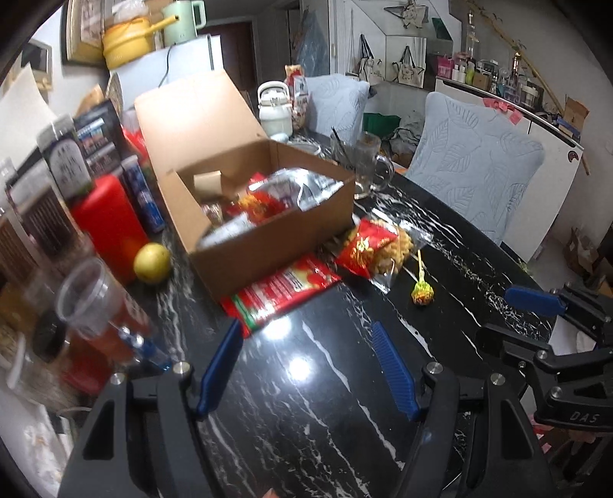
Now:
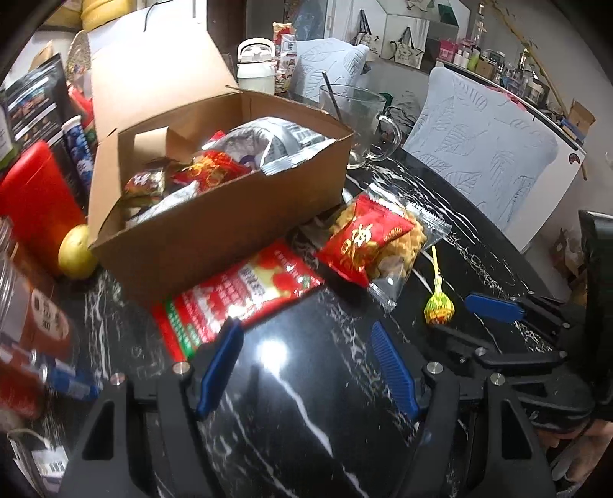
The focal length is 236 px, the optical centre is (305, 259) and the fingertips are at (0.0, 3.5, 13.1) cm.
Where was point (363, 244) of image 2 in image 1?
[363, 250]
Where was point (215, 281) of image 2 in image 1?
[267, 280]
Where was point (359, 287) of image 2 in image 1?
[364, 279]
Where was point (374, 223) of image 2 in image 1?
[371, 236]
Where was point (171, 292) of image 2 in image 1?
[235, 287]
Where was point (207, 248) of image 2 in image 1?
[263, 257]
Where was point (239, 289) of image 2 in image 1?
[285, 284]
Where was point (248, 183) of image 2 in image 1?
[290, 217]
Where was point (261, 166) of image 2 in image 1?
[298, 205]
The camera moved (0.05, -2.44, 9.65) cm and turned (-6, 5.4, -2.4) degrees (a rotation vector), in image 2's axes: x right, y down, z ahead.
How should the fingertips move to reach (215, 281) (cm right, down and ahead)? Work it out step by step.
Match in image 1: (267, 280)
Lens distortion: too large to triangulate
Estimated depth: about 18.2 cm
Right of the camera: about -7.4 cm
Down from the camera: about 1.8 cm
From the fingertips = (right, down, depth) - fingertips = (-7.4, 1.8, 18.2) - (0.0, 3.5, 13.1) = (-7.4, -1.7, 5.1) cm
Would closing now pinch that exact spot? no
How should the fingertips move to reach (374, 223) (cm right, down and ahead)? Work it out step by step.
Match in image 1: (371, 236)
Lens distortion: small
Without the rotation = (371, 236) rotated by (6, -5.4, 2.4) degrees = (350, 214)
Disparity in x = 350 - 374 = -24 px
Pixels from centre = 350 - 305 = 45 px
Depth = (focal length * move right - pixels from centre * move ahead) / disparity = (236 * 0.05 - 45 * 9.65) / (-24) = (11.8 - 434.25) / (-24) = -422.45 / (-24) = 17.6 cm
Right of the camera: about 5.4 cm
Down from the camera: about -2.8 cm
From the fingertips = (right, down, depth) - fingertips = (5.4, -2.8, 17.6) - (0.0, 3.5, 13.1) = (5.4, -6.3, 4.5) cm
Would closing now pinch that exact spot? no
